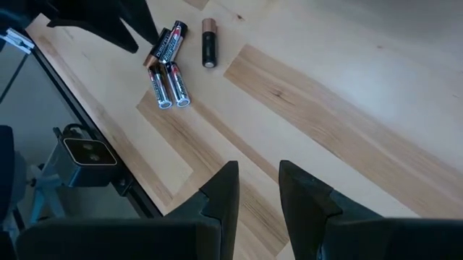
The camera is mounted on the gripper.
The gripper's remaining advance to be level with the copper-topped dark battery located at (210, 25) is 0.164 m.
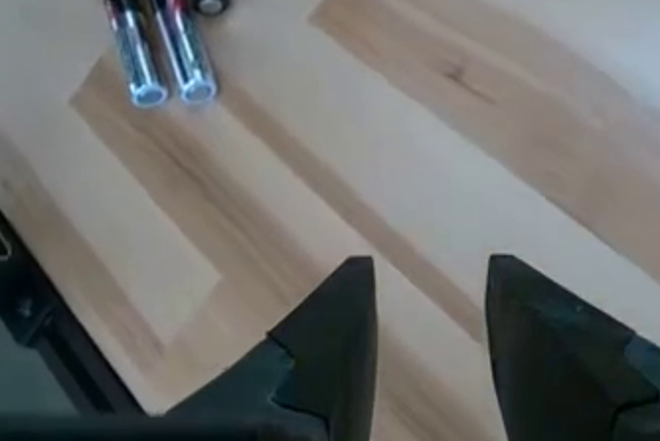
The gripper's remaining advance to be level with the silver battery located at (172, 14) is 0.149 m.
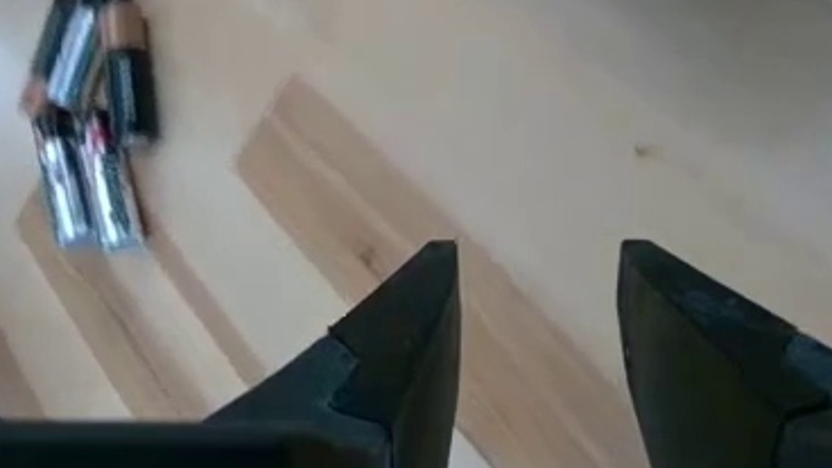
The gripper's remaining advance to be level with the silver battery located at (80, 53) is 0.157 m.
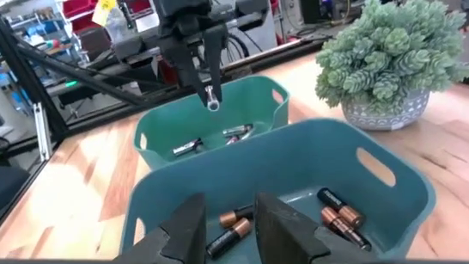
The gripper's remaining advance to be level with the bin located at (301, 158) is 0.166 m.
